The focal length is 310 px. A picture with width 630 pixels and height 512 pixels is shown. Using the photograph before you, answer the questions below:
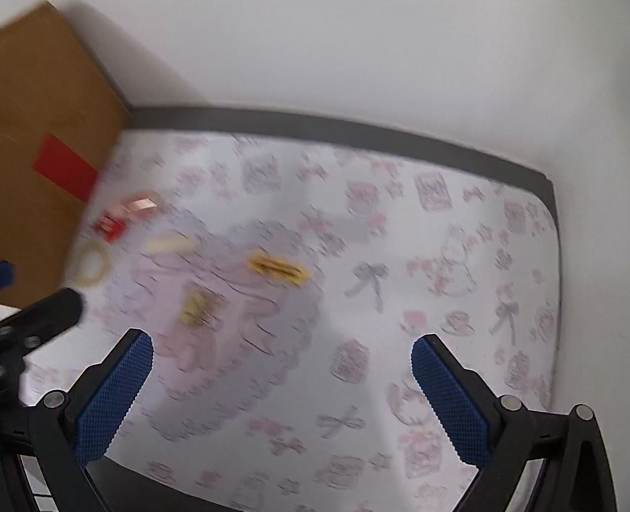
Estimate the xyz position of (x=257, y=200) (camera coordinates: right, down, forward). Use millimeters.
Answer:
(-57, -56, 308)

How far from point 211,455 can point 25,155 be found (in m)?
0.337

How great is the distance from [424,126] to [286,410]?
32.7 centimetres

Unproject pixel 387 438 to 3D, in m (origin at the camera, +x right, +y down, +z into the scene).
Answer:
(0.070, 0.167, 0.248)

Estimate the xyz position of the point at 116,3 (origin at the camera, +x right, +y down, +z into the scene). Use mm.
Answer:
(-184, -245, 179)

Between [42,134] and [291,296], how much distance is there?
0.297 m

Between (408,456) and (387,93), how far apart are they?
14.05 inches

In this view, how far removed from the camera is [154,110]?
1.124ft

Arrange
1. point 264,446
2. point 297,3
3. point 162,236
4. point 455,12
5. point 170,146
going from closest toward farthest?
point 455,12 < point 297,3 < point 264,446 < point 162,236 < point 170,146

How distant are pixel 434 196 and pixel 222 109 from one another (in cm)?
26.6

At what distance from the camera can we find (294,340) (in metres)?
0.272

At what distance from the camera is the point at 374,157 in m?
0.322

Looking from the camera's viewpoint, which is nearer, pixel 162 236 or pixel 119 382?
pixel 119 382

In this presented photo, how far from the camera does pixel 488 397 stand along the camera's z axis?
2.85 inches

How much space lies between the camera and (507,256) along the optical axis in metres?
0.293

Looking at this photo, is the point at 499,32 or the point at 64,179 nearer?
the point at 499,32

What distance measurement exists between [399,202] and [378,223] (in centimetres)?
3.3

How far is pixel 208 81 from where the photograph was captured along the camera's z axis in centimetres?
30.1

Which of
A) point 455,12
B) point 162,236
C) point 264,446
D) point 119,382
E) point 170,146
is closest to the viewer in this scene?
point 119,382

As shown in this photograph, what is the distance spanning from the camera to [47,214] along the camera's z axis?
235mm

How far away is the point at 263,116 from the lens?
33.6 centimetres

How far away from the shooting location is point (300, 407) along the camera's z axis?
256 millimetres

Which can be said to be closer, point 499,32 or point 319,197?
point 499,32
